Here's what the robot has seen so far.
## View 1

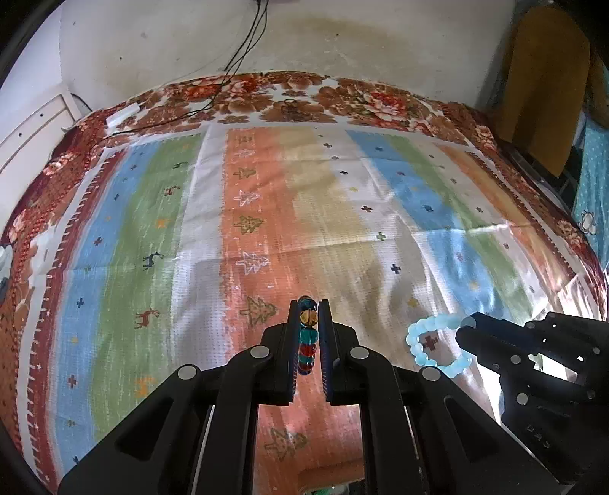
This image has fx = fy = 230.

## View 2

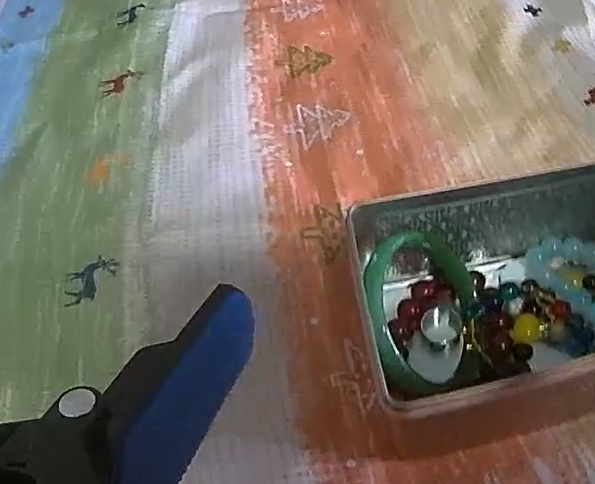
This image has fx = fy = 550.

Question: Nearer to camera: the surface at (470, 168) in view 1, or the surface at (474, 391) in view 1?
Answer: The nearer one is the surface at (474, 391) in view 1.

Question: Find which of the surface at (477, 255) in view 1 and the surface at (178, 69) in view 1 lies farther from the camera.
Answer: The surface at (178, 69) in view 1 lies farther out.

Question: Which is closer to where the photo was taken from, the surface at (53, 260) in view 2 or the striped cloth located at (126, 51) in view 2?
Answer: I'd say the surface at (53, 260) in view 2.

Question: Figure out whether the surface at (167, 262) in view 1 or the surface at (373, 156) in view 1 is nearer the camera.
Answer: The surface at (167, 262) in view 1 is the nearer one.

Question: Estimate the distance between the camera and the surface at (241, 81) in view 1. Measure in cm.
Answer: 67.0 cm from the camera.

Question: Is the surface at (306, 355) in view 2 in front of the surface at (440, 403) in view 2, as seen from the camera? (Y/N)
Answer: N

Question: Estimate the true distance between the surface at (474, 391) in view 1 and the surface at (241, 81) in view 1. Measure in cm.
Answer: It comes to 103.2 cm.

